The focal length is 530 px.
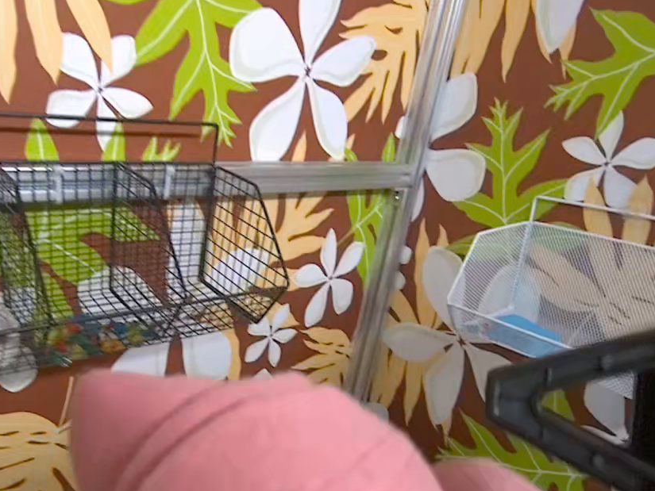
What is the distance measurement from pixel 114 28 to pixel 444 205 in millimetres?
515

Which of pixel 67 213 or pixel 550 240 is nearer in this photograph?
pixel 67 213

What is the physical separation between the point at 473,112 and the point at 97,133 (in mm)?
509

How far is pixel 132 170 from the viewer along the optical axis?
50.8cm

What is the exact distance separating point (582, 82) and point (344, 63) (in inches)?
10.80

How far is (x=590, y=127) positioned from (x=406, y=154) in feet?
0.788

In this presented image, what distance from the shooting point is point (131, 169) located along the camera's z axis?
1.672ft

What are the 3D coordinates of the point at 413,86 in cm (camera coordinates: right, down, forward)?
(11.3, -20.3, 82.5)

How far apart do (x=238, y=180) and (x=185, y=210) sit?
0.073 meters

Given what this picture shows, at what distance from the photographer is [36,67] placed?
0.454 m

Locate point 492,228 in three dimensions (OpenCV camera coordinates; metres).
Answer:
(0.218, -0.016, 0.786)

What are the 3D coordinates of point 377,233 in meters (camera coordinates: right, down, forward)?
(0.072, -0.012, 0.882)

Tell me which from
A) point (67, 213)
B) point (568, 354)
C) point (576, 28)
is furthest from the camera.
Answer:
point (576, 28)

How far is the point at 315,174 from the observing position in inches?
28.41

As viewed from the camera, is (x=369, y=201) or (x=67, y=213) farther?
(x=369, y=201)

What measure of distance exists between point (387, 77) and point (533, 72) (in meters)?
0.177

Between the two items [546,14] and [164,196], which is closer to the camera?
[164,196]

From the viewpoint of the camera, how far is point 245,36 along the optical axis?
0.601 metres

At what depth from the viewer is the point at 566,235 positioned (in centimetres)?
70.9

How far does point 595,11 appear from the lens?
689 millimetres

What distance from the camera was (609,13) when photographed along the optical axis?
2.229 ft

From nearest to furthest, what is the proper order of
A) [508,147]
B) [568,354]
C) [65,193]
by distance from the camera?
[568,354], [65,193], [508,147]

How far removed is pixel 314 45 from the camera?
0.672m
